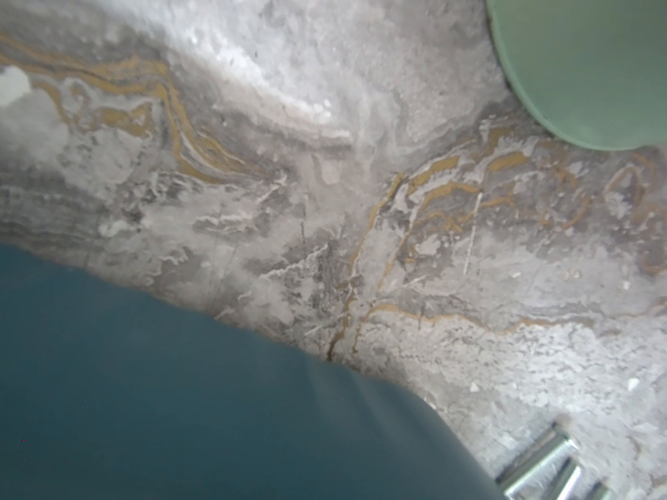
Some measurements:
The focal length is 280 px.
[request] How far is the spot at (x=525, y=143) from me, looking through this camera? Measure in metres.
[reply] about 0.095 m
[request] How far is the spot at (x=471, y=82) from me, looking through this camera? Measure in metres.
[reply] about 0.087 m
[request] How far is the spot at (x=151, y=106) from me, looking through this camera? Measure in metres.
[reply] about 0.071 m
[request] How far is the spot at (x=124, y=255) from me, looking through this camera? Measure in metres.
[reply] about 0.077 m
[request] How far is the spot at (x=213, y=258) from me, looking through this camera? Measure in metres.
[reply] about 0.082 m
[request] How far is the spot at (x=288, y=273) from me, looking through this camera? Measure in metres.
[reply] about 0.088 m
